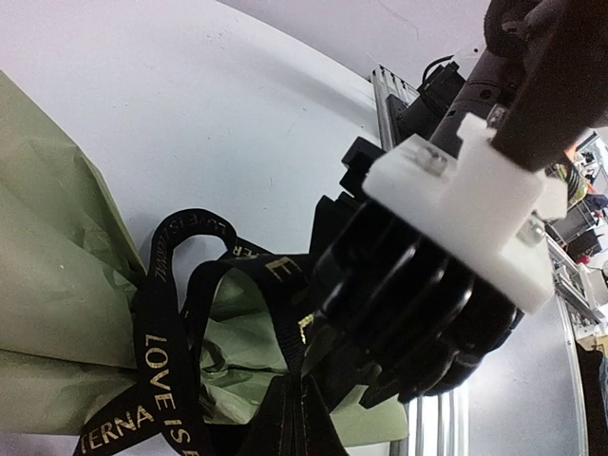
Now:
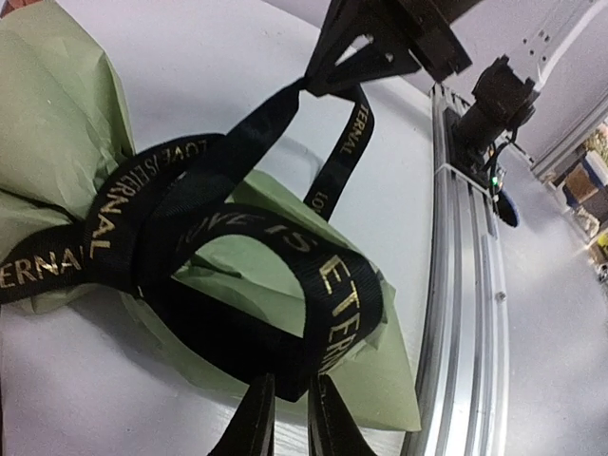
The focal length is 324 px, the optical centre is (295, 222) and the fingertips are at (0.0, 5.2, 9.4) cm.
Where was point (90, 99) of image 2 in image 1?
[80, 209]
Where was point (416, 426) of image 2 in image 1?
[405, 433]
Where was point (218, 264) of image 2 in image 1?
[250, 365]
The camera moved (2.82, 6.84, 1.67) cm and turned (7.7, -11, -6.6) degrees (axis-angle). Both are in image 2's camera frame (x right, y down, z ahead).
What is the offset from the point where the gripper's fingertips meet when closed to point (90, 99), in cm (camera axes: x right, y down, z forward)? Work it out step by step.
Match in image 1: (80, 209)
Lens distortion: too large to triangulate
Depth by eye ~ 14.7 cm
Right of the camera ~ -11.5 cm
Down from the camera ~ -6.9 cm
Offset = (right, down, depth) - fingertips = (-11.5, -6.9, 14.7) - (0.0, 5.2, 9.4) = (-11.5, -12.1, 5.3) cm
Would closing now pinch that exact spot? no
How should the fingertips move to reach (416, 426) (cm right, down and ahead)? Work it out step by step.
Match in image 1: (405, 433)
Lens distortion: too large to triangulate
Depth by eye ~ 14.0 cm
Right of the camera ~ 6.4 cm
Down from the camera ~ 10.8 cm
Offset = (right, down, depth) - fingertips = (6.4, 10.8, 14.0) - (0.0, 5.2, 9.4) = (6.4, 5.6, 4.6) cm
Would closing now pinch that exact spot? no
